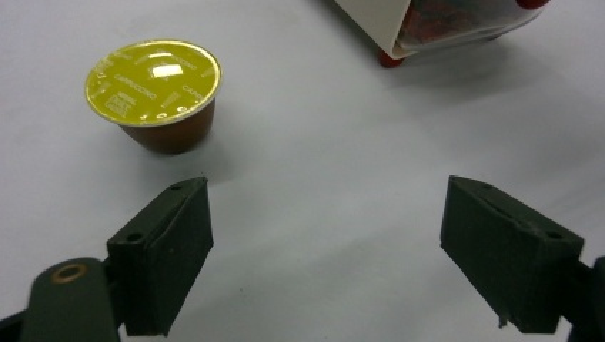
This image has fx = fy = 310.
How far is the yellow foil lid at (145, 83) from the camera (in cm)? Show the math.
Actual size: about 5.2 cm
Endpoints: (86, 83), (219, 83)
Size in pixels = 219 - 86 = 133 px
Distance = focal length * actual size / size in pixels = 310 * 5.2 / 133 = 12.1 cm
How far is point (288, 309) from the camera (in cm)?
11.5
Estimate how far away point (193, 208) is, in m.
0.08
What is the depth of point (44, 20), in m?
0.20
